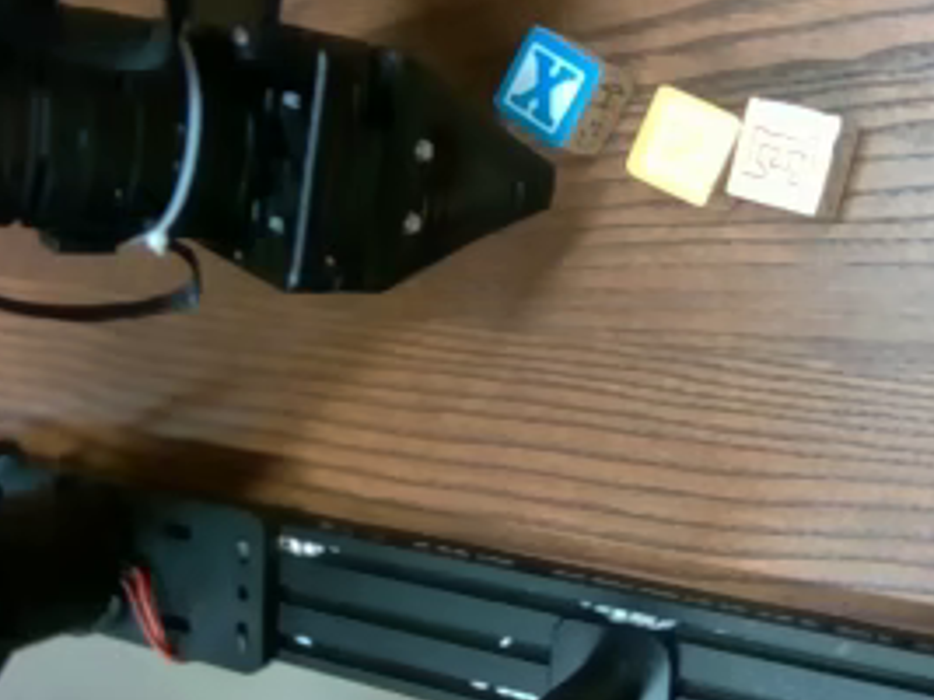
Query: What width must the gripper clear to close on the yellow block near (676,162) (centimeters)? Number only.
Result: 3.0
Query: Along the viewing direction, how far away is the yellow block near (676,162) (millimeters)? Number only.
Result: 361
